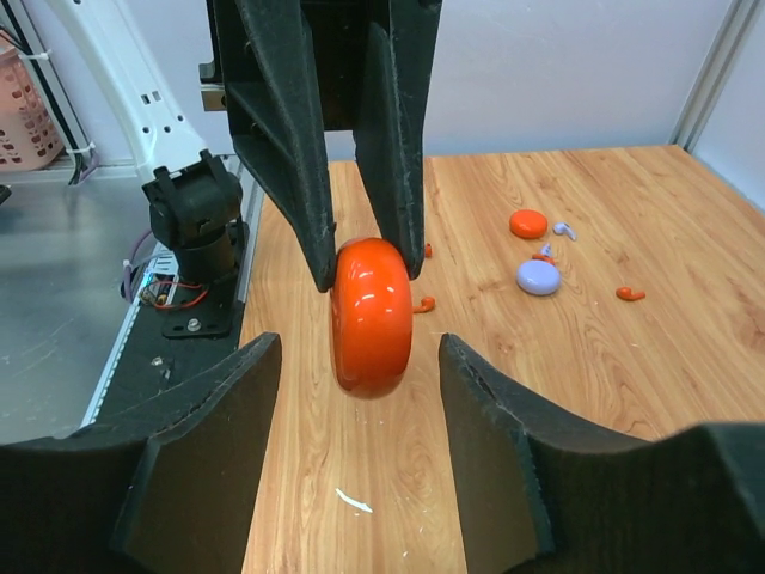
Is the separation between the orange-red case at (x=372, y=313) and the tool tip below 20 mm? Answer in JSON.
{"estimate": false}
